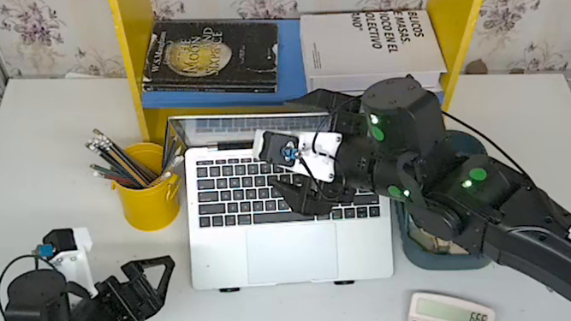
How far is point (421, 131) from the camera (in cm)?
56.2
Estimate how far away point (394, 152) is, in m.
0.584
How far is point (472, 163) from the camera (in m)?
0.593
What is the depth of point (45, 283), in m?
0.635
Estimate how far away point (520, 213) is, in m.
0.528
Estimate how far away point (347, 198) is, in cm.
70.7
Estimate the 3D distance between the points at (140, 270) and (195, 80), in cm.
36.6
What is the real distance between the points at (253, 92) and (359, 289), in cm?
34.7
